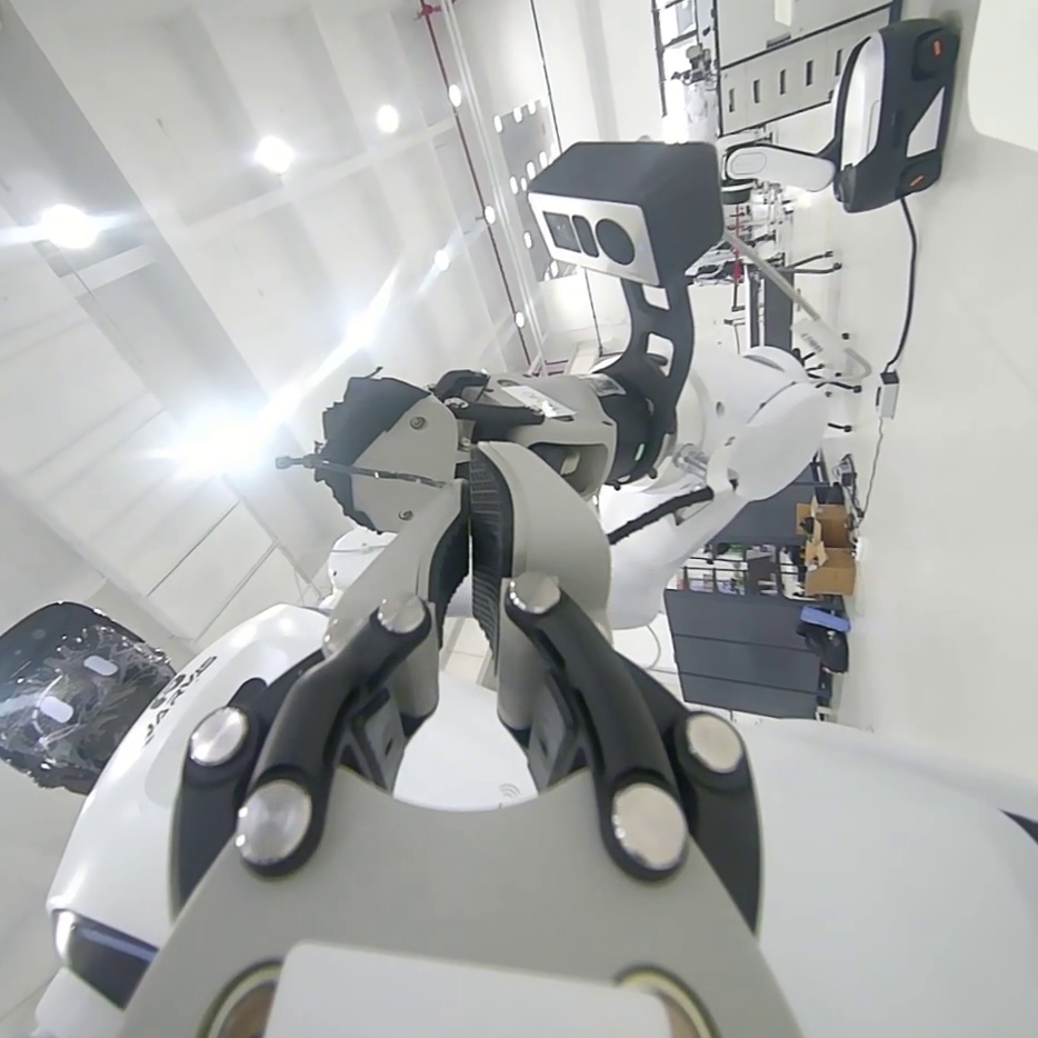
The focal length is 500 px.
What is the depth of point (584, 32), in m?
5.61
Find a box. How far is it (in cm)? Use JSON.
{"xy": [829, 560], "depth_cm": 397.0}
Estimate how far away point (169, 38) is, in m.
4.23
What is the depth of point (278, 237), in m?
5.06
